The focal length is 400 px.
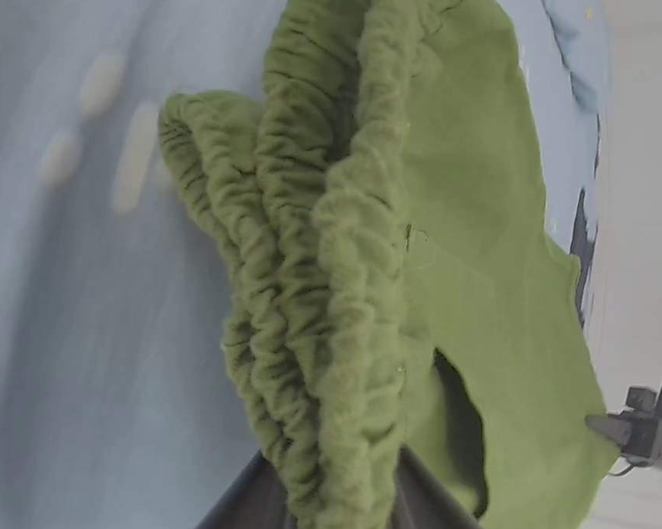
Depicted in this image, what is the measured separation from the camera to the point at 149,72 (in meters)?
0.08

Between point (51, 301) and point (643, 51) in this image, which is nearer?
point (51, 301)

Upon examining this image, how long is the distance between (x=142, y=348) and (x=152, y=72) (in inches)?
2.64

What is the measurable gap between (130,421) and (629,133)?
1.30 meters

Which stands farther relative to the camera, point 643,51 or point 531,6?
point 643,51

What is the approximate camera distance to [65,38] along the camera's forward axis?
6.9 cm

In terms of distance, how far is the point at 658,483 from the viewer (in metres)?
0.69

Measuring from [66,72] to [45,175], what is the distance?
0.074 ft

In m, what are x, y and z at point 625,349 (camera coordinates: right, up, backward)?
(0.708, -0.217, -0.830)

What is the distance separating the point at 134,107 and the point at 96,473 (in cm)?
8.8

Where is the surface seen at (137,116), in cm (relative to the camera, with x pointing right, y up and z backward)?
(-4.5, 3.4, -8.4)

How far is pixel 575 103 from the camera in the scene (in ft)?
2.32

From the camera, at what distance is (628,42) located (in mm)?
980

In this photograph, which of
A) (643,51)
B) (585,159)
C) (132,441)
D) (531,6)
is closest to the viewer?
(132,441)

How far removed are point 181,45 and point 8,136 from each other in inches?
1.88

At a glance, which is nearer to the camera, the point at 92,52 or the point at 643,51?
the point at 92,52

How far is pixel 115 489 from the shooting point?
8.8 cm

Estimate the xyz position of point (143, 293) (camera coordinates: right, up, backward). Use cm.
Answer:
(-4.5, -0.7, -9.1)

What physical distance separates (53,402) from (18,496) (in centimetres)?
2.5

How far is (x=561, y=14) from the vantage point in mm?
512

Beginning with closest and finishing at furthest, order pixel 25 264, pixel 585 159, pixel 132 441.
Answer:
pixel 25 264, pixel 132 441, pixel 585 159

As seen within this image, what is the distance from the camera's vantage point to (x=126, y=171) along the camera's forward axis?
8.4 centimetres

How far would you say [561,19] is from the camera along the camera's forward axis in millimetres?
520
